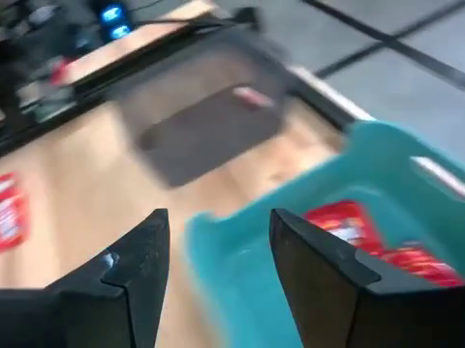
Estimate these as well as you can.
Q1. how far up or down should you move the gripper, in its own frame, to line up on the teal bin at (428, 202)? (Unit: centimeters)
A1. 5.9 centimeters down

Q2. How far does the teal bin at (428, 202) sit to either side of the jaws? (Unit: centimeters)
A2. 18.0 centimeters right

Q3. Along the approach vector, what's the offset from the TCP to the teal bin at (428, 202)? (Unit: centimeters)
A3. 13.7 centimeters

